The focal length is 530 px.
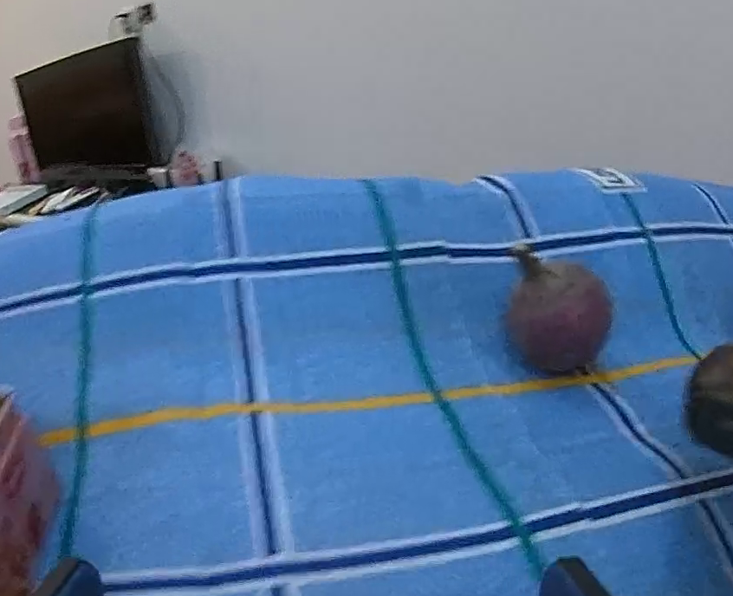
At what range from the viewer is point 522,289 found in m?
0.235

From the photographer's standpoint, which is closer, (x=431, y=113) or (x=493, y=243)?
(x=493, y=243)

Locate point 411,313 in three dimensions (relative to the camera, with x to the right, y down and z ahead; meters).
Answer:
(0.022, 0.007, 0.259)

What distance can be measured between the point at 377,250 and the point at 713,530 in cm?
20.0

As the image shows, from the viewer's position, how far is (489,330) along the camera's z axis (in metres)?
0.259

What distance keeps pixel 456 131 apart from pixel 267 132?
0.563 m

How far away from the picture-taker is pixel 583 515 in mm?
165

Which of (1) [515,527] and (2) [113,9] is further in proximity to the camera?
(2) [113,9]

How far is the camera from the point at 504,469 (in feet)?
0.612

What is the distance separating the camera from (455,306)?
0.860 feet

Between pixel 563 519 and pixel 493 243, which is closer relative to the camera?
pixel 563 519

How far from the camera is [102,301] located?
24.5cm

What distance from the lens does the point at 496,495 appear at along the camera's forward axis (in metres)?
0.176

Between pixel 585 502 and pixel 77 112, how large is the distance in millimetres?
1963

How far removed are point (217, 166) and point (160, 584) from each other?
1416 millimetres

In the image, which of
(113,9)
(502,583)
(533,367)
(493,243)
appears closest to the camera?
(502,583)

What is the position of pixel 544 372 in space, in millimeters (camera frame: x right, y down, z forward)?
(84, 32, 240)

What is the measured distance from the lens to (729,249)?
0.289 m

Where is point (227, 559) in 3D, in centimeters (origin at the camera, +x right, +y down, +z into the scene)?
(-4.5, 8.3, 15.1)

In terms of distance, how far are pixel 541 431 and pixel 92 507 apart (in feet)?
0.600

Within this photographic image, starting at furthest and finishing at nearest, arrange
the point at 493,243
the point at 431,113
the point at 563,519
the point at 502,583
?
the point at 431,113 > the point at 493,243 > the point at 563,519 > the point at 502,583

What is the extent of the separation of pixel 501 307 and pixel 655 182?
0.522ft

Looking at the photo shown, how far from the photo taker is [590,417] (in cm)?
21.2
